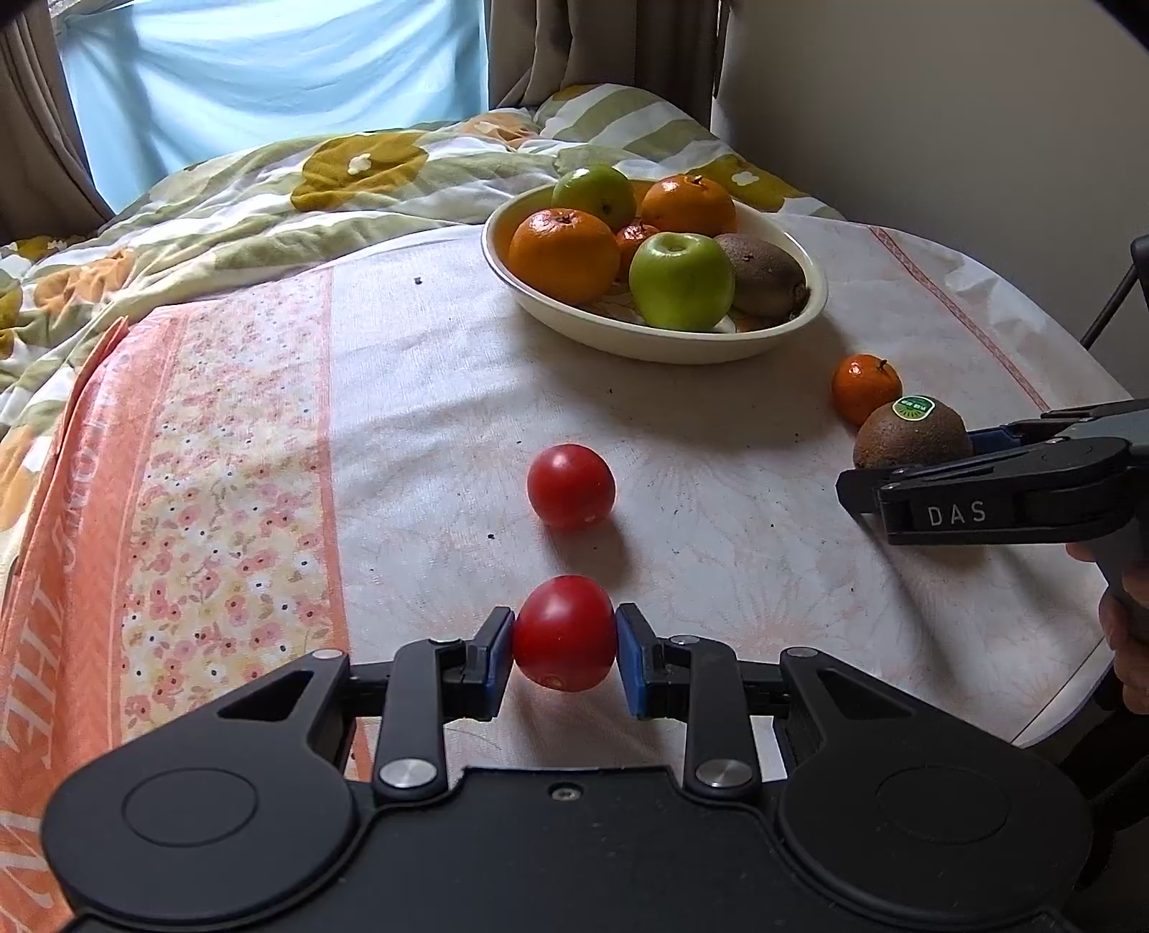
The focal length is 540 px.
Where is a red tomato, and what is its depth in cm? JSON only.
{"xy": [566, 634], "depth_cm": 13.5}
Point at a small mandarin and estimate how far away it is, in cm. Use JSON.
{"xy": [866, 388], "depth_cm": 22.6}
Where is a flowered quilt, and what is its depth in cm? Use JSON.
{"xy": [252, 194], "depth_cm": 75.7}
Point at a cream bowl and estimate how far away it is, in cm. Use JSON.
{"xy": [647, 338], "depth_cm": 22.6}
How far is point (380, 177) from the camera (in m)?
0.737
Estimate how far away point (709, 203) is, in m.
0.280
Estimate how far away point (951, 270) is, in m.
0.355
